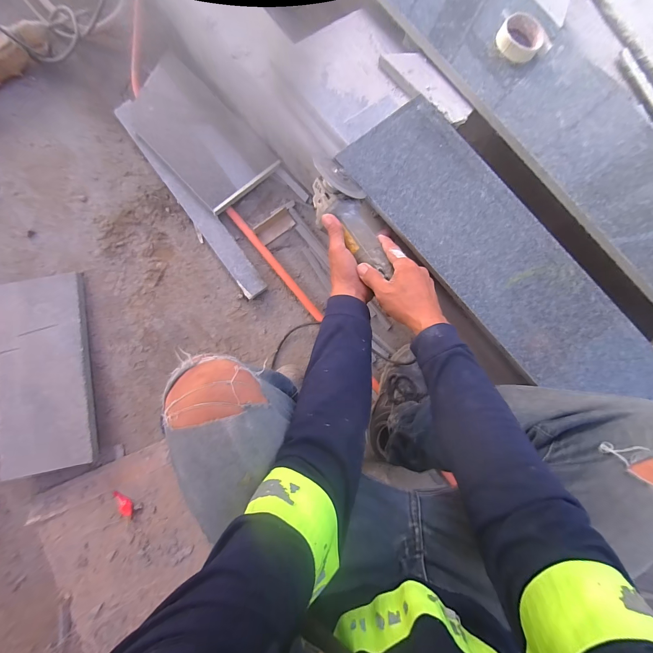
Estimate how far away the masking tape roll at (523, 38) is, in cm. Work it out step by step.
Endpoints: (535, 19), (504, 57)
Physical size ≈ 9.6 cm
Apparent size = √((535 − 504)² + (57 − 19)²) = 49 px
Focal length ≈ 300 px
Distance from the camera = focal length × physical size / apparent size = 300 × 9.6 / 49 = 58.8 cm
